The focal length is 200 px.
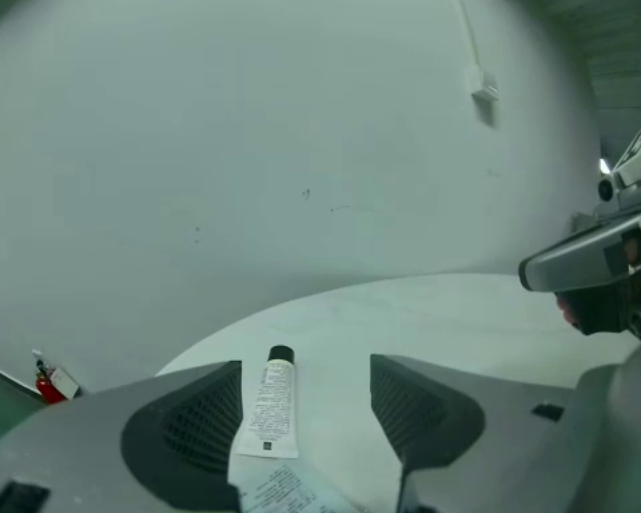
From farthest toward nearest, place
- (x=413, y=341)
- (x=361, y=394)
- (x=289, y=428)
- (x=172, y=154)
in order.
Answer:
(x=172, y=154) → (x=413, y=341) → (x=361, y=394) → (x=289, y=428)

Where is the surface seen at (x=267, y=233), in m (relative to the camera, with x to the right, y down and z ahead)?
(-0.115, -0.052, 0.430)

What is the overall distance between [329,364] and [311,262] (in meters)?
0.256

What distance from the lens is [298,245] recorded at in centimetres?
45.1

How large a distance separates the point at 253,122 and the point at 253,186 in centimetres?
13.7

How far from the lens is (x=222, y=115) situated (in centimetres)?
34.3

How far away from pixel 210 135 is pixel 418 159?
1.588 feet

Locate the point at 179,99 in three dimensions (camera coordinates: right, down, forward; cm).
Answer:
(-29.4, -33.9, 30.9)

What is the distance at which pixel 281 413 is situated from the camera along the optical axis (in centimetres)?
16.3

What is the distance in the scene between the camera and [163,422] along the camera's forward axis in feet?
0.117

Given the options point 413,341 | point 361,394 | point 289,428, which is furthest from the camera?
point 413,341

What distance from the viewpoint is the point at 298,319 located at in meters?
0.348

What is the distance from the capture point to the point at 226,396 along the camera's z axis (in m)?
0.072

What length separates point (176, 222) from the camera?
1.246 feet

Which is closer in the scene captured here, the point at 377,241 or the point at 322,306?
the point at 322,306

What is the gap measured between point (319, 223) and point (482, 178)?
1.740ft

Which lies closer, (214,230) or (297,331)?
(297,331)

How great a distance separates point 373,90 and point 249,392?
612 mm

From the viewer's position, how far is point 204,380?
0.064 m

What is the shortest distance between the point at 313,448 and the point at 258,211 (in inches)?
15.94

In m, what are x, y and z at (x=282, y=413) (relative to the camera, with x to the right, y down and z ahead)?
(-0.035, 0.152, 0.163)

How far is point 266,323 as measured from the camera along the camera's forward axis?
330mm

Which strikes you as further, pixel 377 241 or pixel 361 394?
pixel 377 241
